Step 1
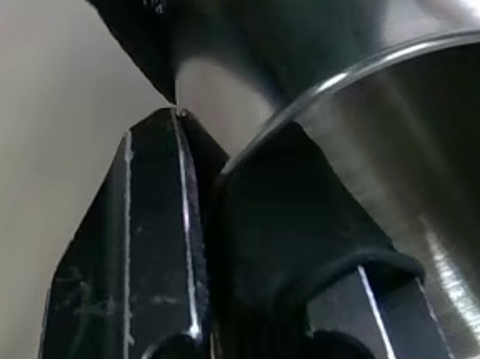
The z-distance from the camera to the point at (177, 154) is 7.3 centimetres.
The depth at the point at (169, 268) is 6.3 centimetres.
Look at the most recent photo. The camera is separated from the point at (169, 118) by 8.1 centimetres.
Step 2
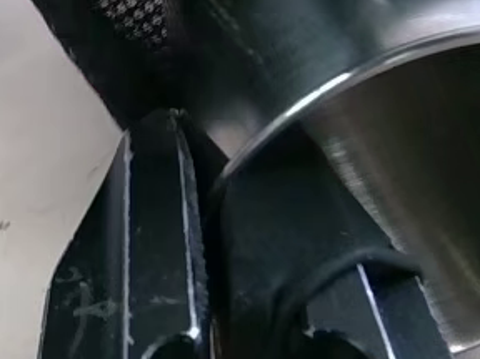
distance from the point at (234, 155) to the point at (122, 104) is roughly 3.2 centimetres
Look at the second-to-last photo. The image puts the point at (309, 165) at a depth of 7.3 centimetres.
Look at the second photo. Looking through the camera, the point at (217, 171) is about 7.3 centimetres away.
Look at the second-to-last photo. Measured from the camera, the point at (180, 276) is 6.2 centimetres away.
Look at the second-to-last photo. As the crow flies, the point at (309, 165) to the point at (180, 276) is 1.9 centimetres.
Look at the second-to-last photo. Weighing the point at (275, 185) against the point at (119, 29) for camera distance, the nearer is the point at (275, 185).
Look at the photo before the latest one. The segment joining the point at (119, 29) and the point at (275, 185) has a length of 6.0 centimetres.
